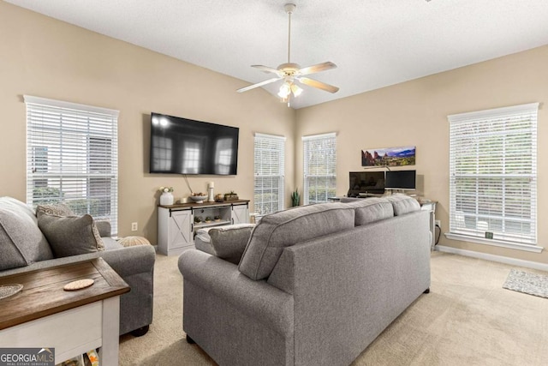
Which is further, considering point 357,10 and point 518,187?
point 518,187

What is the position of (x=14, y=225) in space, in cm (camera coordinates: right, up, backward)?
(-145, -24, -147)

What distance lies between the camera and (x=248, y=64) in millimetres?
4711

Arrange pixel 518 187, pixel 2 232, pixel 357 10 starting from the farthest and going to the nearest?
pixel 518 187 → pixel 357 10 → pixel 2 232

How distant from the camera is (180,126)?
14.6 feet

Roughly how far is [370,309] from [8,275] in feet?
6.80

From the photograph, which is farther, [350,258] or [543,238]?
[543,238]

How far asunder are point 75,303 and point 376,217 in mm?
1860

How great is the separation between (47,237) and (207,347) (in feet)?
4.23

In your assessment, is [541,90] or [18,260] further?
[541,90]

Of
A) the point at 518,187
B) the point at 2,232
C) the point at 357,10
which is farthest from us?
the point at 518,187

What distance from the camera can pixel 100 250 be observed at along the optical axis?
5.83 ft

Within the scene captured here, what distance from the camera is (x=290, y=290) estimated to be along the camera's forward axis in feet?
4.14

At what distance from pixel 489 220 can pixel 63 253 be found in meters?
5.19

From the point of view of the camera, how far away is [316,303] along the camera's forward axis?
1366mm

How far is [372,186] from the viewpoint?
16.4 ft

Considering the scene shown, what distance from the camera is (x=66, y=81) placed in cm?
345

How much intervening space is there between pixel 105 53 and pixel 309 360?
14.7ft

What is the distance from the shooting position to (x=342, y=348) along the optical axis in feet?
5.09

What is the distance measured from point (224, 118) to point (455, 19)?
150 inches

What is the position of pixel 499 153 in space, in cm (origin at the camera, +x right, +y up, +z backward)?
(333, 43, -387)

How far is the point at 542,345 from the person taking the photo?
6.31 ft

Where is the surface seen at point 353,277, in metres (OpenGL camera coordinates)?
(0.49, -0.58, -1.62)
